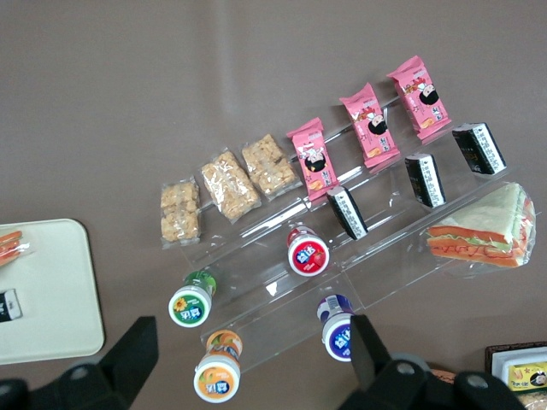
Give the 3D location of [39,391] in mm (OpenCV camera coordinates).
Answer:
(-70, 55, 97)

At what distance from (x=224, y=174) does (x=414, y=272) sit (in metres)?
0.398

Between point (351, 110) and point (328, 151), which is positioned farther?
point (328, 151)

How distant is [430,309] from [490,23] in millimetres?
531

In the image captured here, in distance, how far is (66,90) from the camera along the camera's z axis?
57.2 cm

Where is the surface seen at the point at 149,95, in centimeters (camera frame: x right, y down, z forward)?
(-22.5, -19.4, 57.6)

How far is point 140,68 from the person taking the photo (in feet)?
1.870

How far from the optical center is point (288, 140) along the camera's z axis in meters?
0.589

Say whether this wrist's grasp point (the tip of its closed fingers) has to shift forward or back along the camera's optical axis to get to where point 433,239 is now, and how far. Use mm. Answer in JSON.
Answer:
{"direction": "forward", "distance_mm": 302}

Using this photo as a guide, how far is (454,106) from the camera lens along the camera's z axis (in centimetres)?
58.6

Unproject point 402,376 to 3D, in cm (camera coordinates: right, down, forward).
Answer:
(3.6, 4.8, 9.2)

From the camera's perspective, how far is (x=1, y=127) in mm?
578

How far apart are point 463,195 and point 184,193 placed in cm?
49.8

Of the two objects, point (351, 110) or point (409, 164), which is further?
point (351, 110)

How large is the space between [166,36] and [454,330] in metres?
0.767

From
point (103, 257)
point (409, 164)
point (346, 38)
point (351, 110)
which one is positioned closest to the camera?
point (409, 164)

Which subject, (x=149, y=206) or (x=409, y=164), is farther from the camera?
(x=149, y=206)

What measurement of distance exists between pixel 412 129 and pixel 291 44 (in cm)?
26.1

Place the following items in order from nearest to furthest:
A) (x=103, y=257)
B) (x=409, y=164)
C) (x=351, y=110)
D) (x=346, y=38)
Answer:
(x=409, y=164), (x=351, y=110), (x=346, y=38), (x=103, y=257)

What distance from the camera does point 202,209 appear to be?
0.595 metres

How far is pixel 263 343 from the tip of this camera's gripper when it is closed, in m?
0.530

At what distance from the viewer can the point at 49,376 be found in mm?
638

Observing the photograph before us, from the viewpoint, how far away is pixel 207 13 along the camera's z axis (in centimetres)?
56.0

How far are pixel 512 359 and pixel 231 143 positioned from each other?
0.682 m

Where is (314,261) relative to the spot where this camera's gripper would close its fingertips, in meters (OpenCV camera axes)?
(0.060, 0.024, 0.296)

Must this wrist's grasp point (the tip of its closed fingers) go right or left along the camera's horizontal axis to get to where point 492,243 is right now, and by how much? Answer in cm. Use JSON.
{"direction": "right", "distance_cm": 26.3}

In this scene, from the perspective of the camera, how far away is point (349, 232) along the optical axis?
0.478 m
